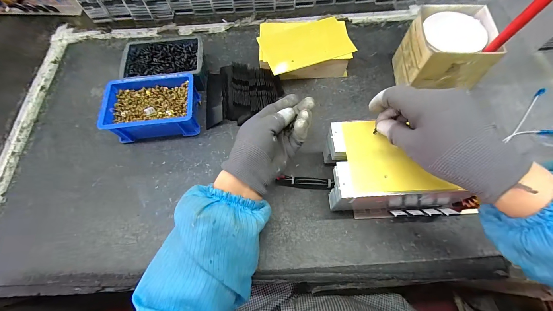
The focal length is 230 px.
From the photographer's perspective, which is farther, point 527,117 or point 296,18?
point 296,18

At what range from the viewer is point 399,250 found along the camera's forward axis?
0.327 m

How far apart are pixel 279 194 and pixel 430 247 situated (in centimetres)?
22.6

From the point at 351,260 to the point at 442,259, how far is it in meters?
0.124

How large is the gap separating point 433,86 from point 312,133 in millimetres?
220

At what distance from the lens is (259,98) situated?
0.410 meters

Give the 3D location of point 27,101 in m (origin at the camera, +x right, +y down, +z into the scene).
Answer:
(-0.483, -0.104, 0.453)

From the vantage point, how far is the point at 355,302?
1.442ft

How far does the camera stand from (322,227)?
0.345 metres

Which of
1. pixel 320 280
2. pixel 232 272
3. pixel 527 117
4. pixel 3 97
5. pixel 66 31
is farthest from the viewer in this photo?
pixel 66 31

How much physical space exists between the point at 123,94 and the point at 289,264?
39.4 centimetres

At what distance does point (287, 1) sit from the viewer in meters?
0.550

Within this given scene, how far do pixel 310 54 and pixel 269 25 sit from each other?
0.115 m

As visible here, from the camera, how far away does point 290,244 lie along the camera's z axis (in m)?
0.333

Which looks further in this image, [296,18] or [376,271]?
[296,18]

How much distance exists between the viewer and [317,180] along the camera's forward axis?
36.5 cm

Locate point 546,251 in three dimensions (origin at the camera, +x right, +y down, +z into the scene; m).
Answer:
(0.214, 0.076, 0.185)

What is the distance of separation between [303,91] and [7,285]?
53.7cm

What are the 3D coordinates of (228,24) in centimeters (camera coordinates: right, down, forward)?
(-11.2, -30.3, 54.2)

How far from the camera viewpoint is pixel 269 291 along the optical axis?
46.2cm

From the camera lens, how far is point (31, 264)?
1.062 ft

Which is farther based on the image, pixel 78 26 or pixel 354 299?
pixel 78 26

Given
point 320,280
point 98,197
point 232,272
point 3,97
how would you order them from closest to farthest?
point 232,272
point 320,280
point 98,197
point 3,97
